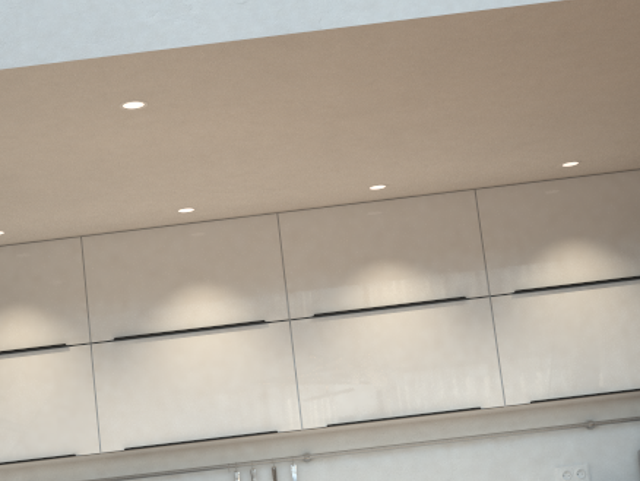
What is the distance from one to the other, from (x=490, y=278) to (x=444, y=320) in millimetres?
267

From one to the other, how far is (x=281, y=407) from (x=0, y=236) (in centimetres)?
139

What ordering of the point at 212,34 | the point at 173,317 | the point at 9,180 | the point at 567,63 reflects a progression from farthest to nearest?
1. the point at 173,317
2. the point at 9,180
3. the point at 567,63
4. the point at 212,34

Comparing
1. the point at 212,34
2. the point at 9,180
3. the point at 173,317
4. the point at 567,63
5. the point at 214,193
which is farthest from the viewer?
the point at 173,317

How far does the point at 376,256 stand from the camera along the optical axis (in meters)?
5.58

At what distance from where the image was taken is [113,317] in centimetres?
554

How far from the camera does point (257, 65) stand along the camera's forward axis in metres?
3.80

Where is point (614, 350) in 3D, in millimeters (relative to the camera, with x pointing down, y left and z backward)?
(464, -1241, -5487)

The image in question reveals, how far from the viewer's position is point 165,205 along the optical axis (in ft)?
17.3

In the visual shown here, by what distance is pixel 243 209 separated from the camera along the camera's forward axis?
5509 mm

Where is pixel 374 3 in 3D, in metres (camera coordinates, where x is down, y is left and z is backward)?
(-0.65, -0.15, -3.61)

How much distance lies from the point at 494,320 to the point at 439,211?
0.53m

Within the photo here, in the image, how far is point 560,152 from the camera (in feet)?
17.1

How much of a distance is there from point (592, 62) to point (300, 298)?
6.13 feet

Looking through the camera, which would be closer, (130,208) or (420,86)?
(420,86)

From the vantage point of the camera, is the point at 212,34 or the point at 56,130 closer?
the point at 212,34

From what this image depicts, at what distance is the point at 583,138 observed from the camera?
504cm

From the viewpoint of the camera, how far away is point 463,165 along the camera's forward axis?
523cm

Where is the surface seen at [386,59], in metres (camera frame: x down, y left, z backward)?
(-0.54, -0.20, -3.89)

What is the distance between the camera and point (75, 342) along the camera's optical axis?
5.52 m

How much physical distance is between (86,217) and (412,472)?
1815 millimetres

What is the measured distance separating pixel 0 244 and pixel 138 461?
3.71 feet

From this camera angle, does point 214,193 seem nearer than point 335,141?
No
